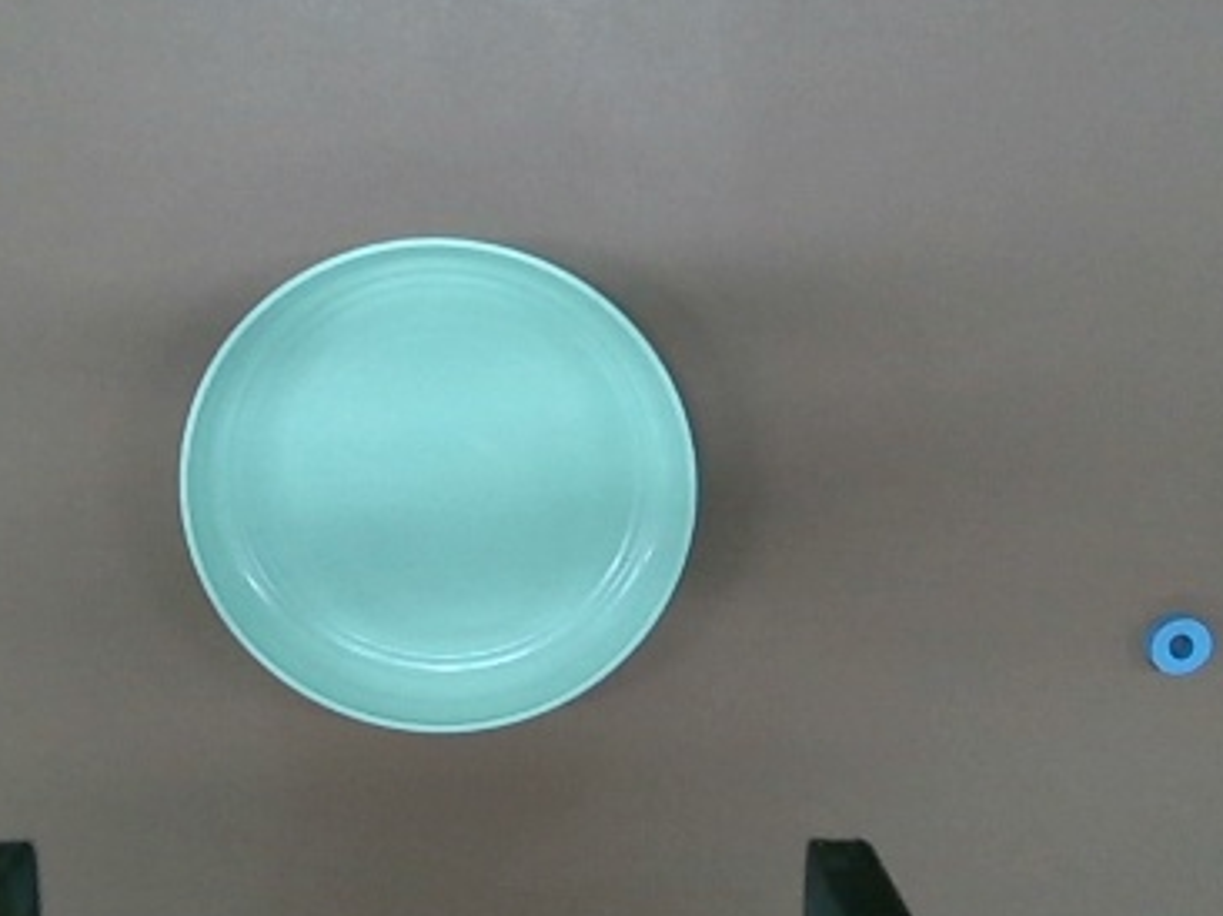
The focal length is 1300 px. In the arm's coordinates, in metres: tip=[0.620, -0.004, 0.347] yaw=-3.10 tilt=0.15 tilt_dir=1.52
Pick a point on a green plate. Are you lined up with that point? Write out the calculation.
Green plate: pixel (442, 483)
Spot straight below the gripper: (492, 327)
Gap right in the image: about -0.022 m
Gap up in the image: about -0.063 m
Image right, in the arm's axes = (cos(yaw), sin(yaw)) = (cos(-3.10), sin(-3.10)) = (-0.999, -0.042)
Image up, in the arm's axes = (-sin(yaw), cos(yaw)) = (0.042, -0.999)
Move = gap right * image right + gap up * image up = -0.022 * (-0.999, -0.042) + (-0.063) * (0.042, -0.999) = (0.019, 0.064) m
New position = tip + move = (0.620, -0.004) + (0.019, 0.064) = (0.639, 0.060) m
Distance to move = sqrt(0.019^2 + 0.064^2) = 0.067 m
Lined up (within 0.02 m)? 0.067 >= 0.02, so no
